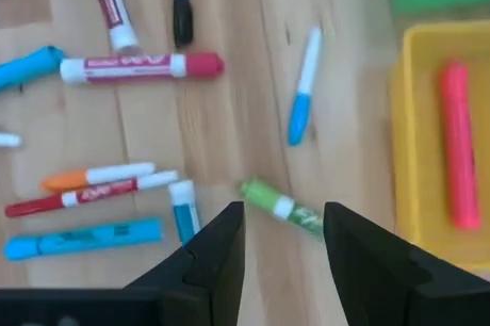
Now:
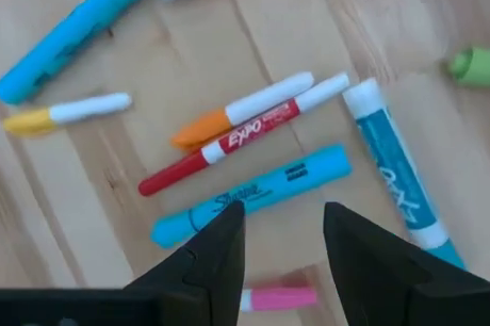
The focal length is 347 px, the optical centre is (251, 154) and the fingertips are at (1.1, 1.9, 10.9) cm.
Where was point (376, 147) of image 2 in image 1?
[180, 227]
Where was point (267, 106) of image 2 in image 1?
[117, 178]
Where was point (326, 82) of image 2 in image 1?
[161, 174]
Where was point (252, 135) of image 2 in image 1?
[101, 195]
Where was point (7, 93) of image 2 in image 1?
out of view
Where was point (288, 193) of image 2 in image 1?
[112, 243]
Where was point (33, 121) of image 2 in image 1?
out of view
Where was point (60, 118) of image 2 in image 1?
out of view
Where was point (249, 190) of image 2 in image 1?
[86, 234]
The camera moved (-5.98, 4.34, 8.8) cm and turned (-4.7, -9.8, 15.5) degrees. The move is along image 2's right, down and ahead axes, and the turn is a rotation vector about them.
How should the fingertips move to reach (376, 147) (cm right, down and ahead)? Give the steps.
Same point in image 1: (180, 227)
Lens distortion: small
Corrected for the turn = (180, 227) rotated by (4.7, 9.8, -15.5) degrees = (258, 205)
Disparity in x = 258 - 376 = -118 px
Pixels from centre = 258 - 251 = 7 px
Depth = (focal length * move right - pixels from centre * move ahead) / disparity = (347 * (-5.98) - 7 * 8.8) / (-118) = (-2075.06 - 61.6) / (-118) = -2136.66 / (-118) = 18.1 cm
Right of the camera = (x - centre x) * depth / focal length = (376 - 251) * 18.1 / 347 = 6.5 cm
Down from the camera = (y - centre y) * depth / focal length = (147 - 154) * 18.1 / 347 = -0.4 cm
From the fingertips = (right, down, depth) - fingertips = (6.5, -0.4, 18.1) - (1.1, 1.9, 10.9) = (5.4, -2.3, 7.2) cm
If I closed now, would that point be between the fingertips? no
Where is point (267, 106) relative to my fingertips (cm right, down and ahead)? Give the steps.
Same point in image 1: (117, 178)
Lens distortion: small
Corrected for the turn = (117, 178) rotated by (4.7, 9.8, -15.5) degrees = (188, 175)
Disparity in x = 188 - 267 = -79 px
Pixels from centre = 188 - 251 = -63 px
Depth = (focal length * move right - pixels from centre * move ahead) / disparity = (347 * (-5.98) - (-63) * 8.8) / (-79) = (-2075.06 - (-554.4)) / (-79) = -1520.66 / (-79) = 19.2 cm
Right of the camera = (x - centre x) * depth / focal length = (267 - 251) * 19.2 / 347 = 0.9 cm
Down from the camera = (y - centre y) * depth / focal length = (106 - 154) * 19.2 / 347 = -2.7 cm
From the fingertips = (right, down, depth) - fingertips = (0.9, -2.7, 19.2) - (1.1, 1.9, 10.9) = (-0.2, -4.6, 8.3) cm
If I closed now, would that point be between the fingertips? no
